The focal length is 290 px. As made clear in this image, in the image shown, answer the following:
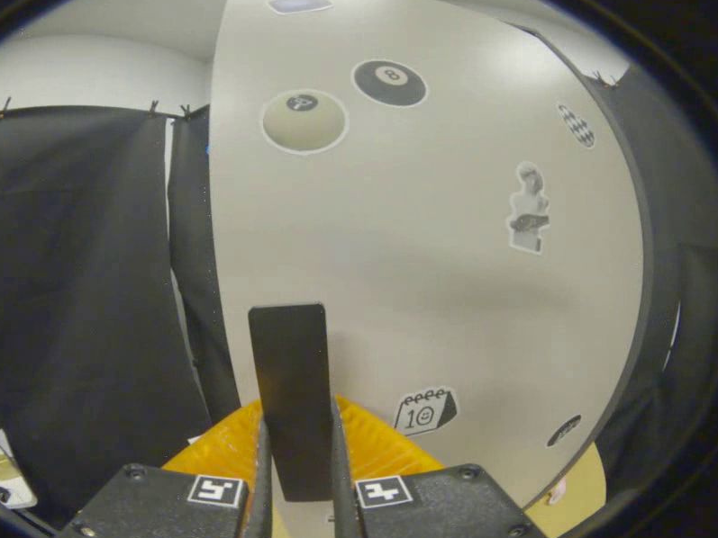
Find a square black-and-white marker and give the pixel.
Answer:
(216, 490)

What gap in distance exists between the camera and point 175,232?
0.972 m

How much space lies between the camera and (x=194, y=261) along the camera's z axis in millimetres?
986

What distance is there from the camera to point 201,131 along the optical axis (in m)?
0.924

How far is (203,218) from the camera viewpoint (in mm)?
967

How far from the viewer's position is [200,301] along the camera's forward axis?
100.3 cm

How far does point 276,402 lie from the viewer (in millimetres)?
118

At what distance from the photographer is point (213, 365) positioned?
101.6cm
